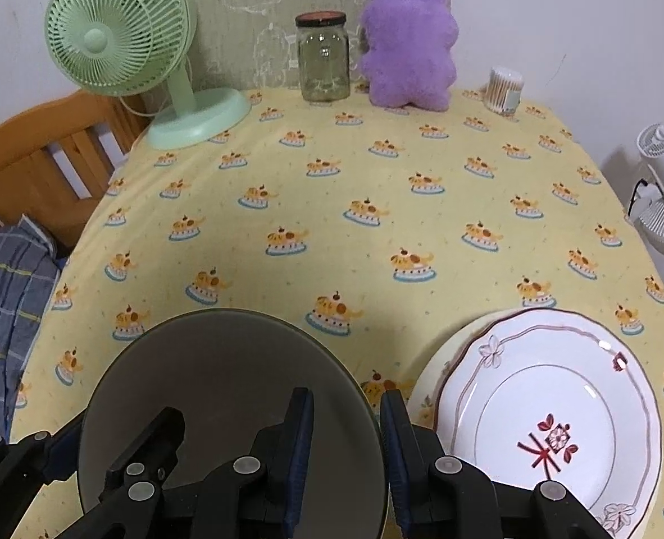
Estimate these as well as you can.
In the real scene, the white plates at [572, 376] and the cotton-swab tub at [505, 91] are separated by 455 mm, point to point.
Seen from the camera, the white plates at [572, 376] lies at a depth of 197 mm.
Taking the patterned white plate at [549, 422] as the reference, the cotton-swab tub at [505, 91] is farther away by 266 mm.
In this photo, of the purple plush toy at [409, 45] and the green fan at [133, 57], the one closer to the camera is the green fan.
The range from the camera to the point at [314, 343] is 121 mm.
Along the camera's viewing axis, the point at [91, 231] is 362 mm out.
